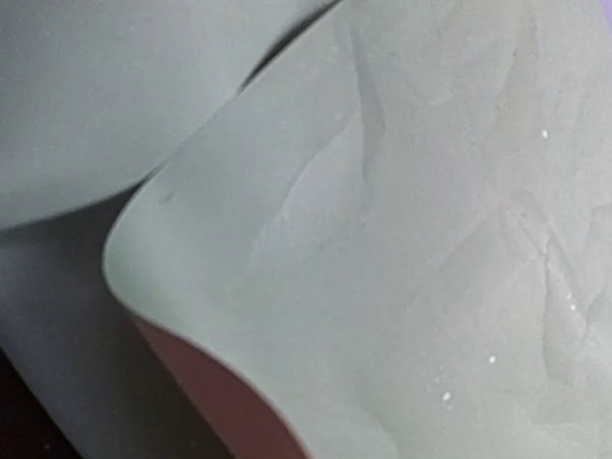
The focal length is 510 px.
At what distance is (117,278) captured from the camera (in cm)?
8.4

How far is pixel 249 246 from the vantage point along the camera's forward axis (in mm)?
108

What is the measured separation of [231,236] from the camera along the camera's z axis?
0.345 feet

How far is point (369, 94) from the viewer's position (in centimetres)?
14.2

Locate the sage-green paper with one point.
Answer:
(471, 297)

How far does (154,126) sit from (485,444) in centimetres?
12.2

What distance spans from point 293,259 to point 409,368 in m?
0.041

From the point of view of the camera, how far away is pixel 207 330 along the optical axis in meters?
0.094

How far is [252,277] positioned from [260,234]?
0.033ft

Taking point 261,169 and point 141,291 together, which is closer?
point 141,291

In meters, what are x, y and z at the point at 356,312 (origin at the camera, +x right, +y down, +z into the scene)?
(0.012, 0.019, 0.119)

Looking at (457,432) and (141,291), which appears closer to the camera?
(141,291)

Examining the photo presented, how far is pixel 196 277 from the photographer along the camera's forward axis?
0.096m

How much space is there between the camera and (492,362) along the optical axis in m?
0.142

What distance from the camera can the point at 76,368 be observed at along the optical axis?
0.261 feet

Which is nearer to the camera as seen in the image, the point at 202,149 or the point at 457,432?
the point at 202,149

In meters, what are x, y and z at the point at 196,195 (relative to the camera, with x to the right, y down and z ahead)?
(-0.022, -0.007, 0.102)
